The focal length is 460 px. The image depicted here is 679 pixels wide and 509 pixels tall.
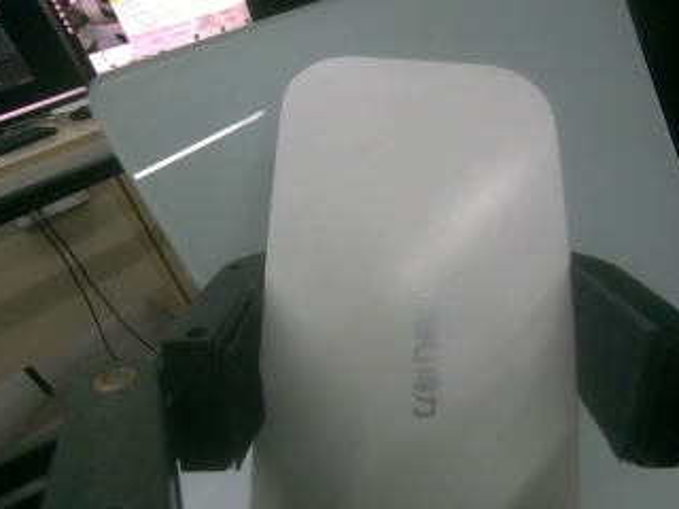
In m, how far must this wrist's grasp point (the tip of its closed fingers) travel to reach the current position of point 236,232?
0.045

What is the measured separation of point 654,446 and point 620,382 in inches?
0.41

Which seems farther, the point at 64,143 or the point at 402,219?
the point at 64,143

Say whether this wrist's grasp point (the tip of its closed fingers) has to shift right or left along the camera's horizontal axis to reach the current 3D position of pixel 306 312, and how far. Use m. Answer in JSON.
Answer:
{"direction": "left", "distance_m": 0.023}

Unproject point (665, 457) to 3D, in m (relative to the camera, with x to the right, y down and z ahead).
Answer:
(0.052, 0.032, 0.069)

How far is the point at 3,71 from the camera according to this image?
138.5cm

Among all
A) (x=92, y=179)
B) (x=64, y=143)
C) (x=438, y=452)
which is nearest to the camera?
(x=438, y=452)

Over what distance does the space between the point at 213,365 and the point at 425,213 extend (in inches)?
1.87

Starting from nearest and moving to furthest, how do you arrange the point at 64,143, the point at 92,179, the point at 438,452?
the point at 438,452 → the point at 92,179 → the point at 64,143

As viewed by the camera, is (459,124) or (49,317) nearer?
(459,124)

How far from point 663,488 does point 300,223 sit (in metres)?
0.215

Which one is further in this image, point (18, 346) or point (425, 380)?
point (18, 346)

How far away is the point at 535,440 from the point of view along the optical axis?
0.083m

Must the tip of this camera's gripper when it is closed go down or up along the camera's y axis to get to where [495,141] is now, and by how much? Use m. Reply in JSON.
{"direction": "up", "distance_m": 0.031}

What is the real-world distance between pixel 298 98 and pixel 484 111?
3.9 centimetres

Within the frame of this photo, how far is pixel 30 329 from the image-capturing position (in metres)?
1.198

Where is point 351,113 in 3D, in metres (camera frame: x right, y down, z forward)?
(0.003, -0.029, 0.093)

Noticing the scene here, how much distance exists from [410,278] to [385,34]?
0.091 meters

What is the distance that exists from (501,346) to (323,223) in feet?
0.134

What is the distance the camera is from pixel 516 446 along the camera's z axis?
0.270 ft

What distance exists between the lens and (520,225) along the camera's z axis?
3.52 inches

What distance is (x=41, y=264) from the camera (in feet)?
3.905

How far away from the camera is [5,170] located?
3.525ft

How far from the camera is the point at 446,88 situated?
9.5 cm

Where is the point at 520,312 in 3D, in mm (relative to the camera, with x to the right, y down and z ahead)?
(35, 11, 86)

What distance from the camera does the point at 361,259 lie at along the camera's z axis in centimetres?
8.7

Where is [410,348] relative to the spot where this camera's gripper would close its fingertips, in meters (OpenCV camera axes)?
(-0.004, 0.010, -0.028)
